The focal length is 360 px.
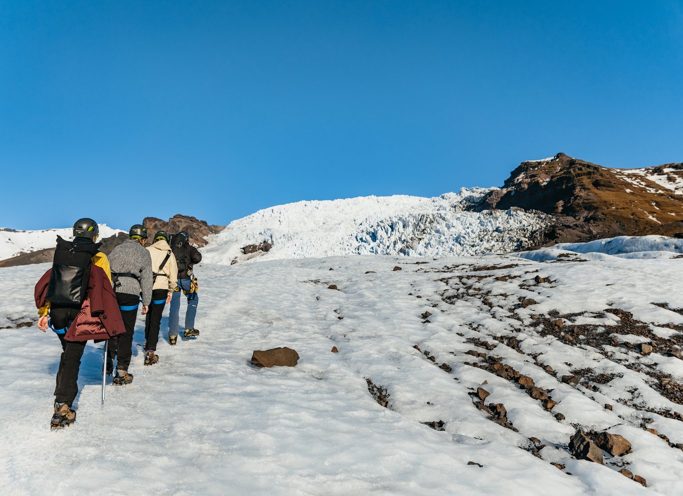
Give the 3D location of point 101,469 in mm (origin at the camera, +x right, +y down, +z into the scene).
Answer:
(-2576, 2382, 3889)

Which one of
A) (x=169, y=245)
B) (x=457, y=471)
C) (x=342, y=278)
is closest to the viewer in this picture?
(x=457, y=471)

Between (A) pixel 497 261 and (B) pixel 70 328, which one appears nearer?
(B) pixel 70 328

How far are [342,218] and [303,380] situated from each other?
235ft

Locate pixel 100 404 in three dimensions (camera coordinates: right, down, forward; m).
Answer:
(-3.61, 2.34, 5.43)

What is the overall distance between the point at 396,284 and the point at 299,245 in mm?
50695

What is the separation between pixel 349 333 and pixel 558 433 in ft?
20.1

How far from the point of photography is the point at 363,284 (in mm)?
18109

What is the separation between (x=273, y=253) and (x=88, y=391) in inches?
2388

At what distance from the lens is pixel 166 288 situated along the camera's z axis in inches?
304

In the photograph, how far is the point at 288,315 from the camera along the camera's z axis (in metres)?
13.1

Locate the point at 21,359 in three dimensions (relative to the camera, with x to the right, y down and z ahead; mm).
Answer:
(-6413, 2248, 7266)

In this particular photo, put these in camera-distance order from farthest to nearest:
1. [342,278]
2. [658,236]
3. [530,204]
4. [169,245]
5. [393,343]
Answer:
1. [530,204]
2. [658,236]
3. [342,278]
4. [393,343]
5. [169,245]

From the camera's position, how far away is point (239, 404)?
5.91 meters

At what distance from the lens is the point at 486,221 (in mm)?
49781

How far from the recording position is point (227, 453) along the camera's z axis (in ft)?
14.6

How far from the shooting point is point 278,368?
802cm

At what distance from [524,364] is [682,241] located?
75.0 ft

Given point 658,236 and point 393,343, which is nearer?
point 393,343

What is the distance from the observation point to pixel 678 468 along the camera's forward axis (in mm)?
5121

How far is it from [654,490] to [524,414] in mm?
1953

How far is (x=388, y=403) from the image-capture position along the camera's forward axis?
6.89 metres

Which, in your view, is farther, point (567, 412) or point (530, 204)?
point (530, 204)
